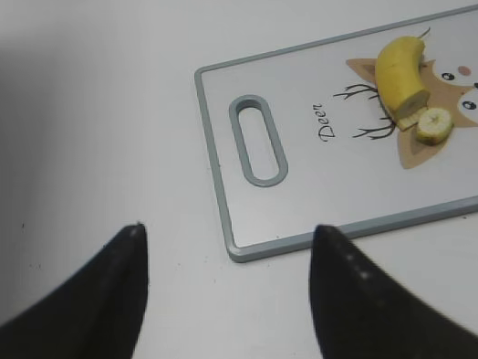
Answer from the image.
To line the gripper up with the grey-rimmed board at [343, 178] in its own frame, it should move 9.8 centimeters to the right and 8.6 centimeters down.
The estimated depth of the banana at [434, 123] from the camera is 37.9 centimeters.
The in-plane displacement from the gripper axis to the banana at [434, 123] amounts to 17.6 centimeters to the right and 4.7 centimeters down.
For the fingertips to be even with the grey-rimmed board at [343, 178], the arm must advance 23.4 centimeters.
